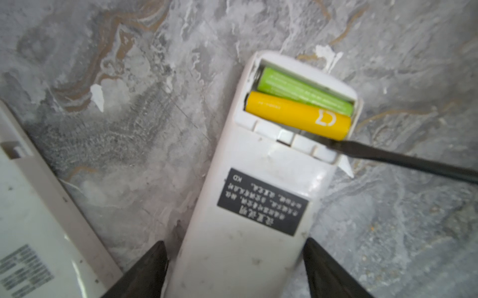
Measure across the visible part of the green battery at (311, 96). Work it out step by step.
Actual size ≈ 4.2 cm
Endpoints: (260, 77), (352, 112)
Size in the image = √((352 - 260)² + (112 - 77)²) = 98 px
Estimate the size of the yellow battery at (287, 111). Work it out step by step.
Actual size ≈ 4.4 cm
Endpoints: (247, 100), (348, 130)
Size in the image = √((348 - 247)² + (130 - 100)²) = 105 px
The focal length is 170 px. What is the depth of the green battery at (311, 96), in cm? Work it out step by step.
Distance from the camera = focal length · actual size / size in the image = 170 · 4.2 / 98 = 7.3 cm
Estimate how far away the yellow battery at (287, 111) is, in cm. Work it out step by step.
Distance from the camera = focal length · actual size / size in the image = 170 · 4.4 / 105 = 7.1 cm
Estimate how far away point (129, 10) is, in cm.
8.2
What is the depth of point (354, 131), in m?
0.087
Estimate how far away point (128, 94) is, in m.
0.087
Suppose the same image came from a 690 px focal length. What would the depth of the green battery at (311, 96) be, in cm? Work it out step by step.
Distance from the camera = focal length · actual size / size in the image = 690 · 4.2 / 98 = 29.6 cm
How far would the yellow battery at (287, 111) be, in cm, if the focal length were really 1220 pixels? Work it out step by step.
Distance from the camera = focal length · actual size / size in the image = 1220 · 4.4 / 105 = 51.1 cm
